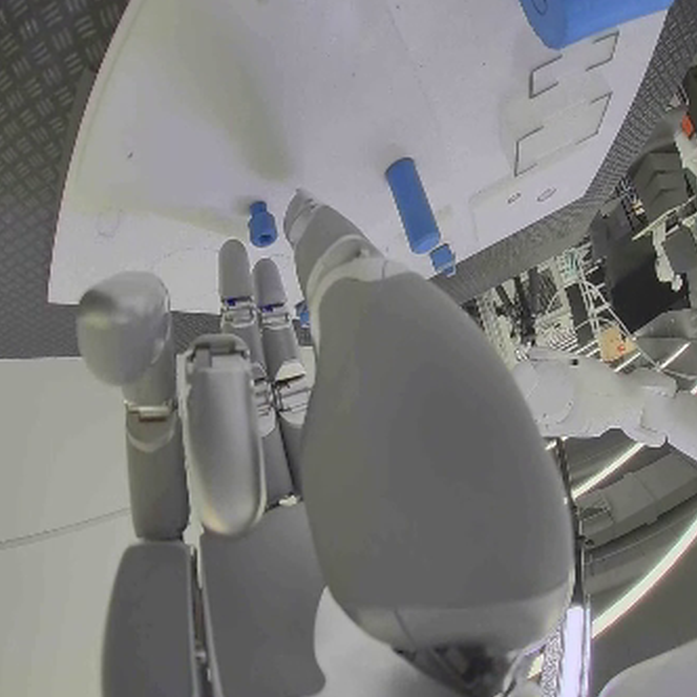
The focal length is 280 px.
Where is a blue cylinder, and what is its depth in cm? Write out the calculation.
Pixel: (406, 183)
Endpoints: (398, 162), (428, 249)
Span in the image = sqrt((428 - 398)^2 + (249 - 162)^2) = 92 px
Physical span ≈ 4.0 cm
Distance from the camera = focal length * physical span / span in the image = 280 * 4.0 / 92 = 12.2 cm
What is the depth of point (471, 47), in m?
0.089
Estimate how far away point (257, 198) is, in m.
0.135
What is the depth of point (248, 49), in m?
0.071
